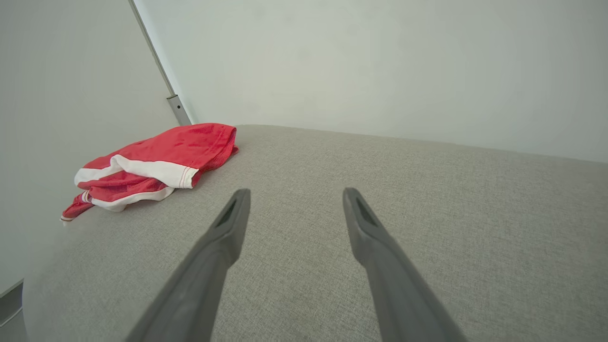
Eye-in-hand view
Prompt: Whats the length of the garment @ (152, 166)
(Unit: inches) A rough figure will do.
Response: It's 12 in long.

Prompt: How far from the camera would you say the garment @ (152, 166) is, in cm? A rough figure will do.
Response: That's 33 cm.

